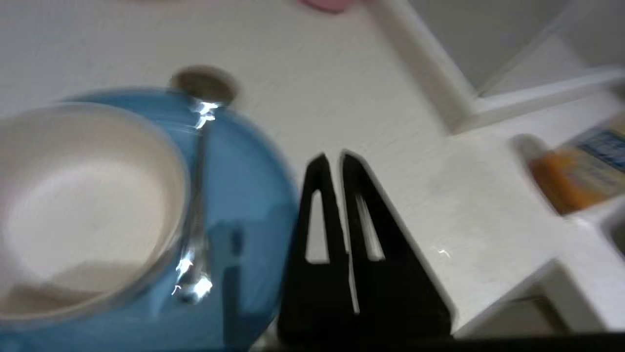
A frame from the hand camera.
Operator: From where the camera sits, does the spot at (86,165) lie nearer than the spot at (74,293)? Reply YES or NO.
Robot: NO.
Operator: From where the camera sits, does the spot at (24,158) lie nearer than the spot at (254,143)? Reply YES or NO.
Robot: YES.
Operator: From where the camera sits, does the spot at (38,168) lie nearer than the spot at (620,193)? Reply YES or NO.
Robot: YES.
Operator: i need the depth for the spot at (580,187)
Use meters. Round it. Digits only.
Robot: 0.32
